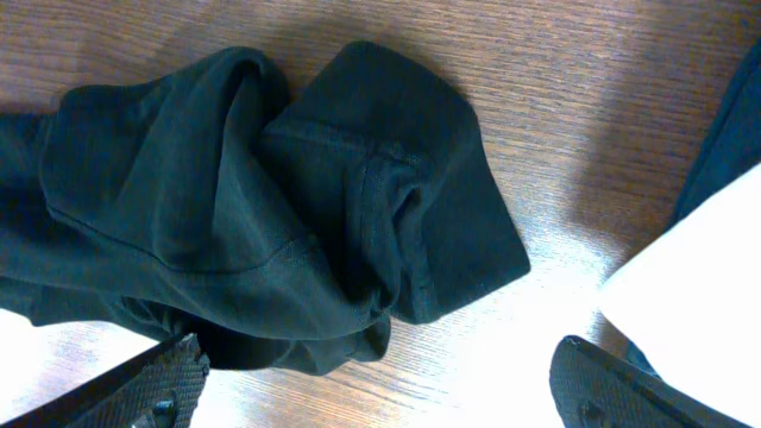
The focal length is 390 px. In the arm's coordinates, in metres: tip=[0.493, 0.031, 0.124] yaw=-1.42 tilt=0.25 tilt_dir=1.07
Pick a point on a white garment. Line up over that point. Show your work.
White garment: at (680, 303)
Spot straight below the gripper: (423, 218)
Error right in the picture ≈ 0.106 m
Error up in the picture ≈ -0.015 m
Picture right, in the arm's axes = (cos(yaw), sin(yaw)) = (cos(-1.42), sin(-1.42)) = (0.150, -0.989)
Picture up, in the arm's axes = (-sin(yaw), cos(yaw)) = (0.989, 0.150)
Move = error right * picture right + error up * picture up = 0.106 * (0.150, -0.989) + (-0.015) * (0.989, 0.150) = (0.001, -0.107) m
New position = tip + move = (0.493, 0.031) + (0.001, -0.107) = (0.494, -0.076) m
Length of the move = sqrt(0.001^2 + (-0.107)^2) = 0.107 m
Lined up already (within 0.02 m)? 0.107 >= 0.02, so no
